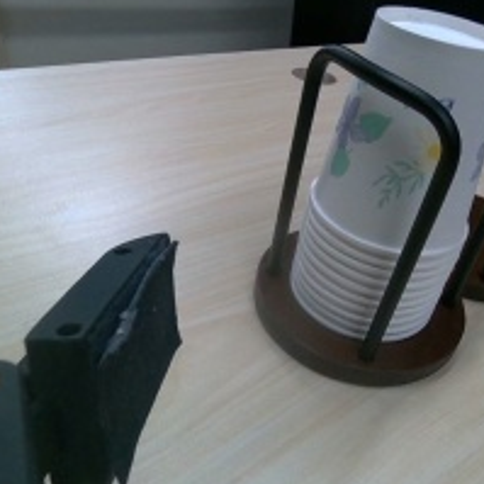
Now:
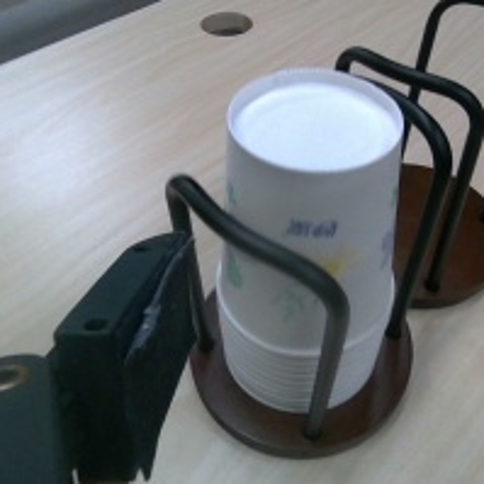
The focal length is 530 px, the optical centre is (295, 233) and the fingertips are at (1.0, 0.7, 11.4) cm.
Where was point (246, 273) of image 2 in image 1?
[355, 156]
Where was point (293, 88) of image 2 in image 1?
[422, 24]
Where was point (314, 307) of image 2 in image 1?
[412, 192]
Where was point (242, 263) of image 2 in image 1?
[353, 146]
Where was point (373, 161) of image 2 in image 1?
out of view
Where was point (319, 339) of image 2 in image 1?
[406, 232]
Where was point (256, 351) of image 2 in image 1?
[338, 246]
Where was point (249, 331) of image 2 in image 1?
[336, 223]
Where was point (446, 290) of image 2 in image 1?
out of view
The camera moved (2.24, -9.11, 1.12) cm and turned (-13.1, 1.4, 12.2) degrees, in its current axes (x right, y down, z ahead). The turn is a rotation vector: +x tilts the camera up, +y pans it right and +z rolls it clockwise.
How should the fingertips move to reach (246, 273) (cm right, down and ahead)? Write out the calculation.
In image 1: (355, 156)
Lens distortion: small
Corrected for the turn = (355, 156) rotated by (13.1, -1.4, -12.2) degrees = (313, 16)
Parallax in y = 16 - 273 = -257 px
Pixels from centre = 16 - 233 = -217 px
Depth = (focal length × move down - pixels from centre × move ahead) / parallax = (530 × (-9.11) - (-217) × 1.12) / (-257) = (-4828.3 - (-243.04)) / (-257) = -4585.26 / (-257) = 17.8 cm
Right of the camera = (x - centre x) × depth / focal length = (246 - 295) × 17.8 / 530 = -1.6 cm
Down from the camera = (y - centre y) × depth / focal length = (273 - 233) × 17.8 / 530 = 1.3 cm
Offset = (right, down, depth) - fingertips = (-1.6, 1.3, 17.8) - (1.0, 0.7, 11.4) = (-2.6, 0.6, 6.4) cm
Would closing now pinch that exact spot? no
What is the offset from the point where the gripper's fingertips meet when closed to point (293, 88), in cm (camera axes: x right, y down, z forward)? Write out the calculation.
In image 1: (422, 24)
Lens distortion: small
Corrected for the turn = (422, 24) rotated by (13.1, -1.4, -12.2) degrees = (358, -156)
Parallax in y = -156 - 88 = -244 px
Pixels from centre = -156 - 233 = -389 px
Depth = (focal length × move down - pixels from centre × move ahead) / parallax = (530 × (-9.11) - (-389) × 1.12) / (-244) = (-4828.3 - (-435.68)) / (-244) = -4392.62 / (-244) = 18.0 cm
Right of the camera = (x - centre x) × depth / focal length = (293 - 295) × 18.0 / 530 = -0.1 cm
Down from the camera = (y - centre y) × depth / focal length = (88 - 233) × 18.0 / 530 = -4.9 cm
Offset = (right, down, depth) - fingertips = (-0.1, -4.9, 18.0) - (1.0, 0.7, 11.4) = (-1.1, -5.6, 6.6) cm
Would closing now pinch that exact spot? no
